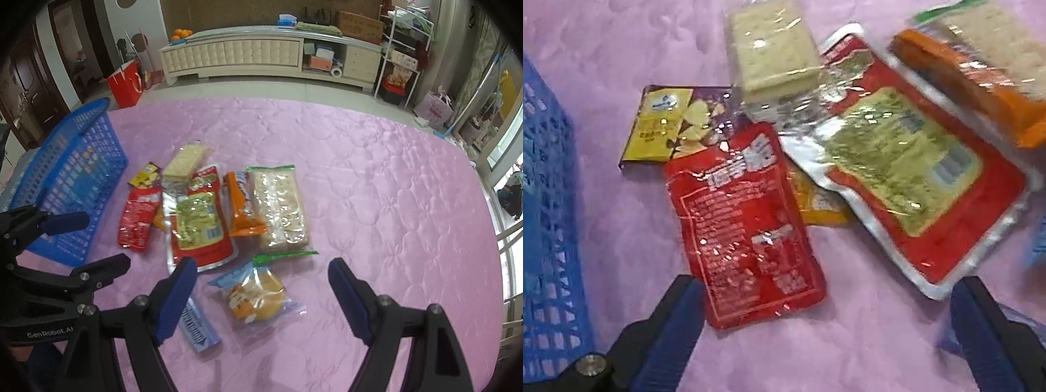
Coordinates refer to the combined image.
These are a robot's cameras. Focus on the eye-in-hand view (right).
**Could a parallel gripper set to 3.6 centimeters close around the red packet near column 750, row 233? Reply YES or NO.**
NO

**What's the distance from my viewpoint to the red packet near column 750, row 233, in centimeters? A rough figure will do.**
The depth is 18 centimeters.

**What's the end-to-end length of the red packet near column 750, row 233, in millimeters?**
Looks like 82 millimeters.

